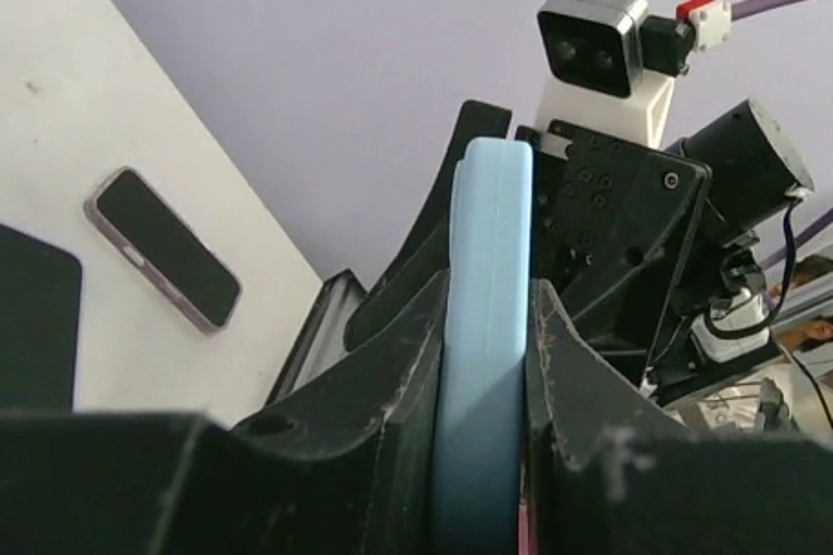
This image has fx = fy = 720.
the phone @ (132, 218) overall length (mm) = 151
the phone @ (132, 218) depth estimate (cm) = 57.2
